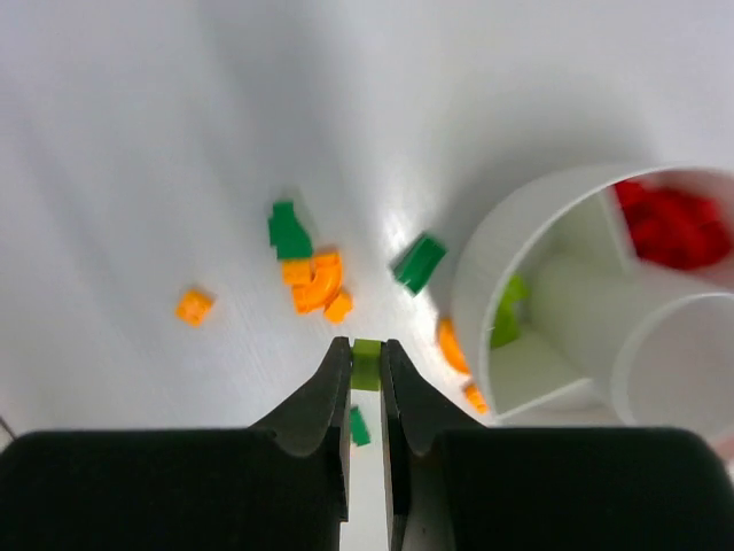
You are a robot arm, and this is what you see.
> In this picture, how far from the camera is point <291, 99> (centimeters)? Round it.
Roughly 24 centimeters.
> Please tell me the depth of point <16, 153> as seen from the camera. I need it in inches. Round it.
Estimated at 10 inches.
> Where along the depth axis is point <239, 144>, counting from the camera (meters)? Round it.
It's about 0.25 meters away.
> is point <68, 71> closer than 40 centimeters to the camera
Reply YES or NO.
YES
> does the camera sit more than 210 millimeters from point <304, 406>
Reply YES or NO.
NO
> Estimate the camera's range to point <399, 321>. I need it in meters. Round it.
Roughly 0.28 meters.
